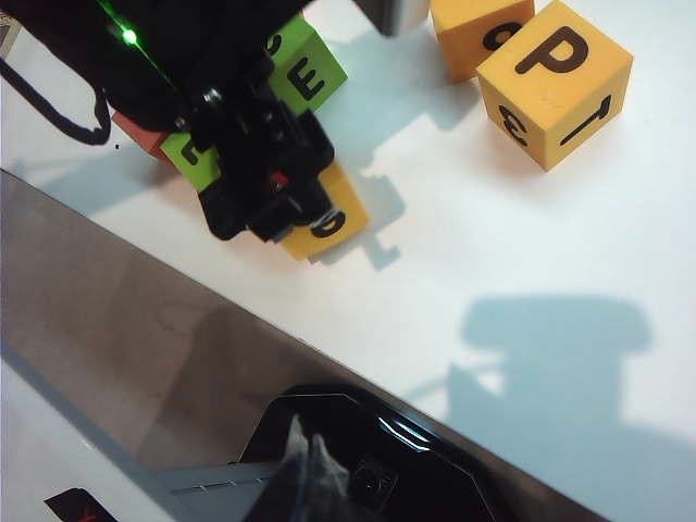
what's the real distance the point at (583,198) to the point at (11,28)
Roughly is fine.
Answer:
around 55 cm
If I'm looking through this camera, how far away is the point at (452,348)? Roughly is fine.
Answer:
around 27 cm
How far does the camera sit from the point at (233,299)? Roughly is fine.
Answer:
around 33 cm
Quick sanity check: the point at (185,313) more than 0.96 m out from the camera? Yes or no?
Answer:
yes
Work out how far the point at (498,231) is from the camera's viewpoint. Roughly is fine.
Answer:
around 28 cm
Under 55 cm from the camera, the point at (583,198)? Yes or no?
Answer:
yes
